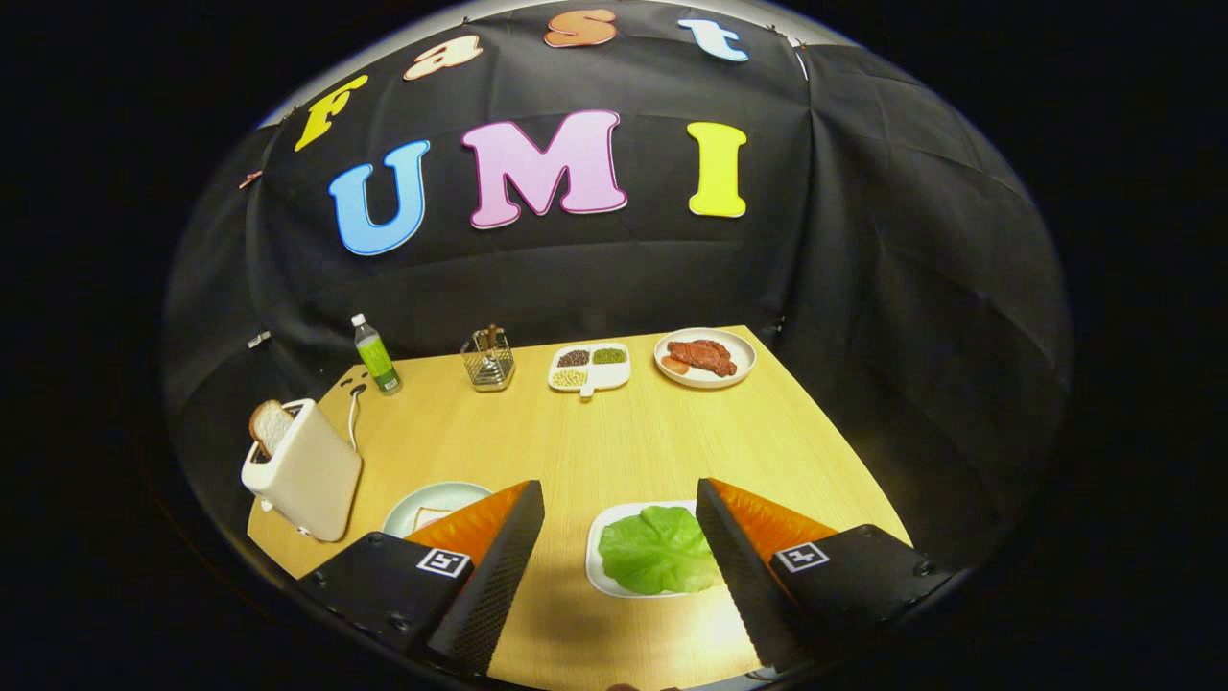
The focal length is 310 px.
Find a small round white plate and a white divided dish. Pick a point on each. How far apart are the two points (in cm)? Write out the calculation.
Small round white plate: pixel (696, 377), depth ≈ 57.3 cm
White divided dish: pixel (607, 375), depth ≈ 59.1 cm
Difference in the image plane ≈ 16.6 cm
Depth difference = 59.1 - 57.3 = 1.8 cm
Total distance = √(difference in the image plane² + depth difference²) = √(16.6² + 1.8²) = 16.7 cm
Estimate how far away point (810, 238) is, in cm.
76.0
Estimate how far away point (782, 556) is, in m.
0.06
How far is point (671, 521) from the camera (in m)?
0.30
